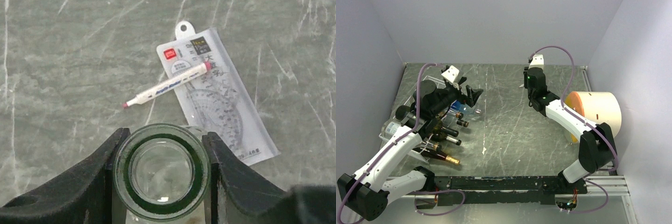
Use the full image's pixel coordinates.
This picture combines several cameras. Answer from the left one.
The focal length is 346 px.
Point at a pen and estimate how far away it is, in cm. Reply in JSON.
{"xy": [165, 85], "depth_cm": 39.5}
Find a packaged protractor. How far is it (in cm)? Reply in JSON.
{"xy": [221, 111], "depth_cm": 39.6}
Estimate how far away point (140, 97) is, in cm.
38.7
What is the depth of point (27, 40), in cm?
41.3
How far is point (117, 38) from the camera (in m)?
0.43
